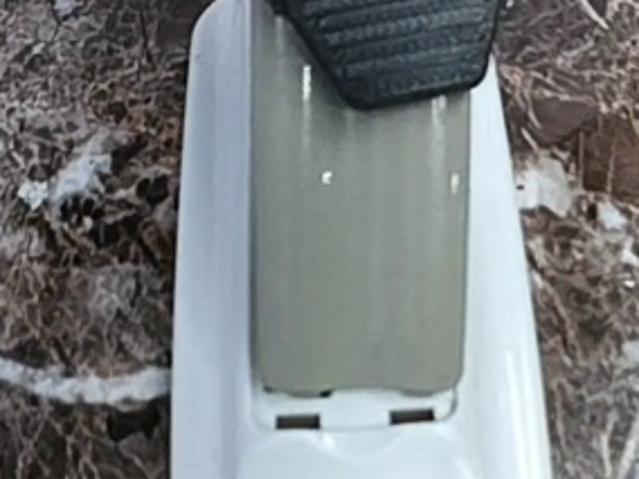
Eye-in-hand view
<question>Quick one: depth of the point at 480,106 (centimetres)?</question>
<answer>11.4</answer>
<question>If I drew a straight line from the point at 12,430 to the point at 493,163, how long would it be (centimetres)?</question>
<answer>8.4</answer>
<question>From the camera's point of view, is the point at 327,311 more than 5.2 cm away?</question>
<answer>yes</answer>
